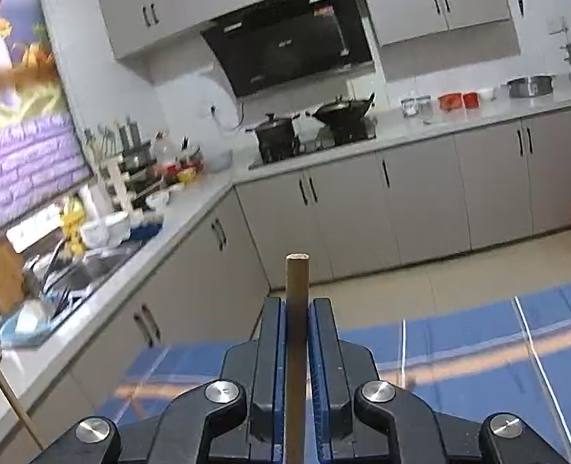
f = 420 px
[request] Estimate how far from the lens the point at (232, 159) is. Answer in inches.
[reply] About 103.1 in from the camera.
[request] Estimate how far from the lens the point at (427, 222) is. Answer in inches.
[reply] About 83.8 in from the camera.
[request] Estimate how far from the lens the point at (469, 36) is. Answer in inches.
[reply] About 84.4 in from the camera.
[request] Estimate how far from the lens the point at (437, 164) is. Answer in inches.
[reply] About 78.6 in from the camera.
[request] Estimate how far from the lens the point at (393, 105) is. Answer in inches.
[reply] About 95.5 in from the camera.
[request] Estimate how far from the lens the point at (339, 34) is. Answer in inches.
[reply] About 84.2 in from the camera.
